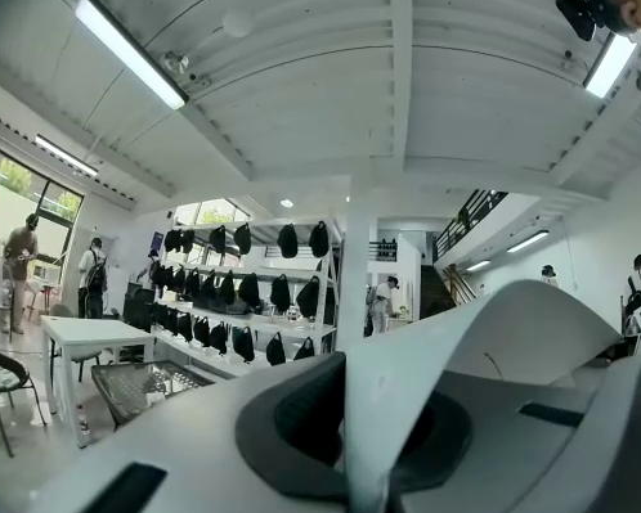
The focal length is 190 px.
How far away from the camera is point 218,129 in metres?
1.836

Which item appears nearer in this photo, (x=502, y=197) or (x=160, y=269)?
(x=160, y=269)

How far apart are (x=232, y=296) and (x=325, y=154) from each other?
1800mm

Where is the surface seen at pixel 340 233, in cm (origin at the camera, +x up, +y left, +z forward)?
(22.5, -19.1, 186.3)

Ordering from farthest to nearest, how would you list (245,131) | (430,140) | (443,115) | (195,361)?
(195,361), (245,131), (430,140), (443,115)

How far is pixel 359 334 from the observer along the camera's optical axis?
1.634 m

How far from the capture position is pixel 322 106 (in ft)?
4.947

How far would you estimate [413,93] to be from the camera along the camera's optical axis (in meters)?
1.192

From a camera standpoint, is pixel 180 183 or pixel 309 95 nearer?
pixel 309 95

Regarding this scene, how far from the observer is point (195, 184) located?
9.686ft

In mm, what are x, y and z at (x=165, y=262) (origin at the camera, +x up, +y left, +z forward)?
(-64, 1749, 1919)

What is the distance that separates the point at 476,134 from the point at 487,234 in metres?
2.679

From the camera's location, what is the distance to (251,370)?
137.4 centimetres

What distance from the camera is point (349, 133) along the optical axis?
177.2 centimetres

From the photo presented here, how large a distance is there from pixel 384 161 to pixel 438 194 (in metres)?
6.454

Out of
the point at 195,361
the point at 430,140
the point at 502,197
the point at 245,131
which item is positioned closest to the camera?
the point at 430,140

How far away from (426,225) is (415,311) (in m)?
5.655

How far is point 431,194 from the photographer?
6.944 metres

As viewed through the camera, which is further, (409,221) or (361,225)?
(409,221)

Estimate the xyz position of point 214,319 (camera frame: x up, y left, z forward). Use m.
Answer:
(-0.529, 0.910, 1.528)

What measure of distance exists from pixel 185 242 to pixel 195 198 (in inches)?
61.02

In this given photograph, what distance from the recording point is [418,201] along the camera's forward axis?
7.079m

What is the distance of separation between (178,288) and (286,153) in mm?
1893
